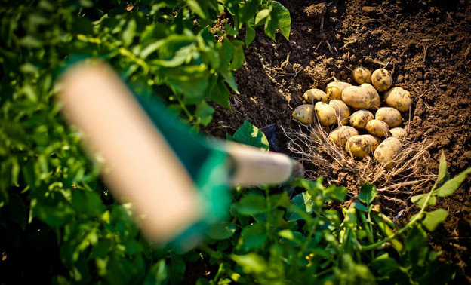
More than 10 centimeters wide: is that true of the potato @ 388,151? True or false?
false
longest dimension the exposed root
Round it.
About 38 centimeters.
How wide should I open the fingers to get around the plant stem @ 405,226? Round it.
My estimate is 1 centimeter.
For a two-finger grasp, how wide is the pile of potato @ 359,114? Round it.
I'd put it at 29 centimeters.
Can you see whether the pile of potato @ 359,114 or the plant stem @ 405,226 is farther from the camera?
Probably the pile of potato.
